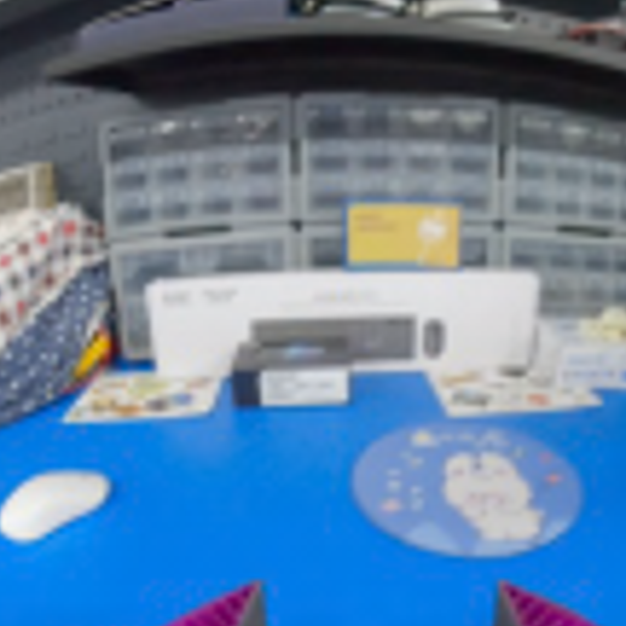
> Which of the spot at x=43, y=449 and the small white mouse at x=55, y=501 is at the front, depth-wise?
The small white mouse at x=55, y=501
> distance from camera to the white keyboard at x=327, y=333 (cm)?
67.5 cm
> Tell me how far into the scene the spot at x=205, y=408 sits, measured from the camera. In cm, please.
61.2 cm
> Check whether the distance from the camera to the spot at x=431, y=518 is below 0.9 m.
Yep
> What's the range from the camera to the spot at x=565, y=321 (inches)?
26.2 in
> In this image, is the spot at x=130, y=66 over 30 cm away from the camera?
Yep
